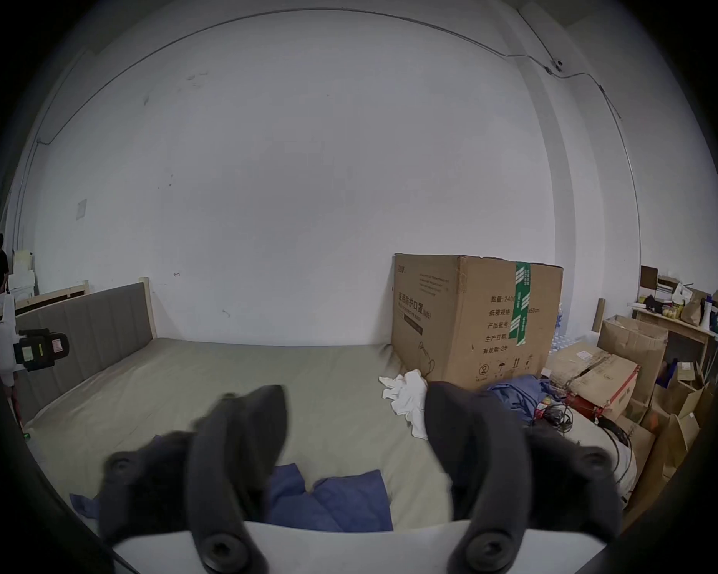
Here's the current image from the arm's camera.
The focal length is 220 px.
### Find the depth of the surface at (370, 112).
101.2 cm.

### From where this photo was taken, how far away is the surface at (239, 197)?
99.5 cm.

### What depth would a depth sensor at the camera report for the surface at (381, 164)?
106.8 cm.

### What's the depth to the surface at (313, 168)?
102.7 cm.

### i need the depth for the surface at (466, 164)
112.3 cm.

